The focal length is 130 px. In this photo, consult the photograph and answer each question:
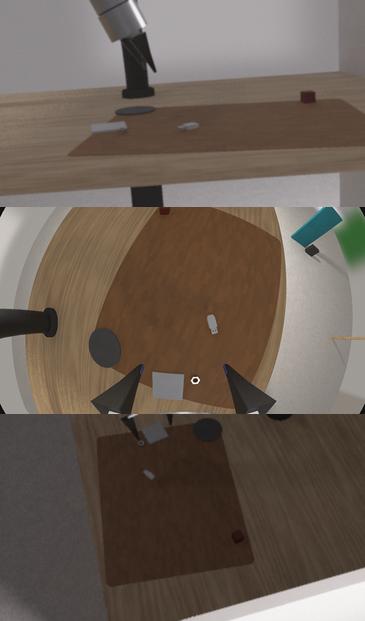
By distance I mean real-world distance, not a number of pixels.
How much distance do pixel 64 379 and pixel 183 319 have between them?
0.405 m

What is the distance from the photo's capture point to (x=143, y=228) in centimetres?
26.8

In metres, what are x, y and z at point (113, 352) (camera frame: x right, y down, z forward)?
(-0.145, 0.089, 0.232)

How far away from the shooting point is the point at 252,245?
0.264 m

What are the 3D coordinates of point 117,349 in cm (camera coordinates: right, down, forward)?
(-13.6, 8.1, 23.3)

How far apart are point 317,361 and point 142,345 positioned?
8.019 feet

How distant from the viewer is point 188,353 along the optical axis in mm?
237

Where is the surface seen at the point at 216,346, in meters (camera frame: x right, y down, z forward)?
(0.068, 0.072, 0.238)

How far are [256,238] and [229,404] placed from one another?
1.390 ft

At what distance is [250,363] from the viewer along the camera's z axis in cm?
23.4

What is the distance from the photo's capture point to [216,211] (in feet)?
0.907

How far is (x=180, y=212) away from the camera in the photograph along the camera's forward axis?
27.5cm

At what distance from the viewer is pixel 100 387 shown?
22.6cm

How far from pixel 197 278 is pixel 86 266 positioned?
0.292m

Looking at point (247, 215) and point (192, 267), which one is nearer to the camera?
point (192, 267)

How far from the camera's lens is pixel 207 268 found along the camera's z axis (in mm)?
256

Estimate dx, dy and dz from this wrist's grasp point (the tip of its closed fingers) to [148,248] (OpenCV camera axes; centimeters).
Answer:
(-8.0, -20.5, 12.5)

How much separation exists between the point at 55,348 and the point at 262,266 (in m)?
0.618

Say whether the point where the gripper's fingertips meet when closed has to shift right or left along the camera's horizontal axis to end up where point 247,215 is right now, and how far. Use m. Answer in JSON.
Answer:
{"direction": "right", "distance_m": 0.198}

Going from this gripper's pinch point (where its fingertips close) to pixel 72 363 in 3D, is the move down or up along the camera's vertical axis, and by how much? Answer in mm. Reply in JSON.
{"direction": "down", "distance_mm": 77}

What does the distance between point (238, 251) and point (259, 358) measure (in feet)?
0.820

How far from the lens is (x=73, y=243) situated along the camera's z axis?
10.64 inches

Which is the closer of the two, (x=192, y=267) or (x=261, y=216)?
(x=192, y=267)

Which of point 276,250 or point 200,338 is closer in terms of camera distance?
point 200,338

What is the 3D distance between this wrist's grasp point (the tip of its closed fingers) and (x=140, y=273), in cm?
20.8
